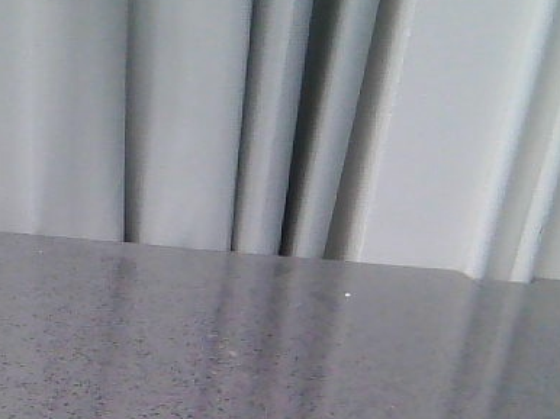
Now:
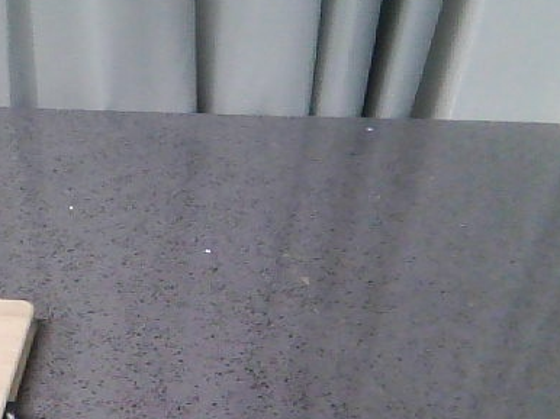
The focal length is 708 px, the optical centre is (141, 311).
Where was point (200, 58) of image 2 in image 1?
[129, 192]
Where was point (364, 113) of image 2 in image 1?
[281, 253]
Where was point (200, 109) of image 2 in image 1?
[127, 240]
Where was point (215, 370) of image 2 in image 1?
[139, 413]
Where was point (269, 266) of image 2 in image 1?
[195, 341]
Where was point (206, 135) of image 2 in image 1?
[133, 255]
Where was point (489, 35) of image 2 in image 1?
[388, 187]
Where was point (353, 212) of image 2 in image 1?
[276, 312]
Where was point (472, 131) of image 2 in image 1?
[380, 270]
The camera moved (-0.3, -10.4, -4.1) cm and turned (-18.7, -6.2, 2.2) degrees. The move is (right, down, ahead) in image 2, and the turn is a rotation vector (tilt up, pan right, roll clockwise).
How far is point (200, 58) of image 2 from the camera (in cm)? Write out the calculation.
Same point in image 1: (129, 192)
Lens distortion: small
Without the rotation = (129, 192) rotated by (18.7, 6.2, -2.2) degrees = (200, -71)
Disparity in y = -71 - 58 = -129 px
Pixels from centre = -71 - 311 = -382 px
Depth = (focal length * move down - pixels from centre * move ahead) / disparity = (708 * (-10.4) - (-382) * (-4.1)) / (-129) = (-7363.2 - 1566.2) / (-129) = -8929.4 / (-129) = 69.2 cm
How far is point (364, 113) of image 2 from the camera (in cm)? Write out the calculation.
Same point in image 1: (281, 253)
Lens distortion: small
Without the rotation = (281, 253) rotated by (18.7, 6.2, -2.2) degrees = (372, -9)
Disparity in y = -9 - 113 = -122 px
Pixels from centre = -9 - 311 = -320 px
Depth = (focal length * move down - pixels from centre * move ahead) / disparity = (708 * (-10.4) - (-320) * (-4.1)) / (-122) = (-7363.2 - 1312) / (-122) = -8675.2 / (-122) = 71.1 cm
